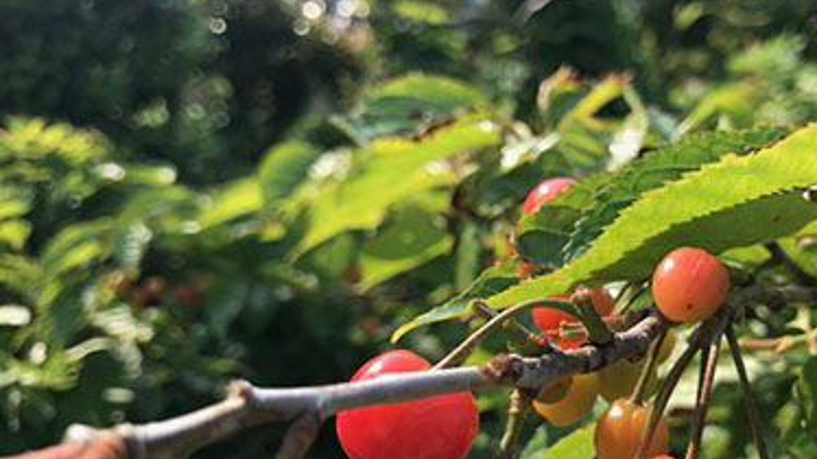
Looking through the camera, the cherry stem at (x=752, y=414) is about 166 mm away.
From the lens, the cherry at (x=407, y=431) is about 142 mm away.
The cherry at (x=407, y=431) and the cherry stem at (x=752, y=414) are 48 mm apart.
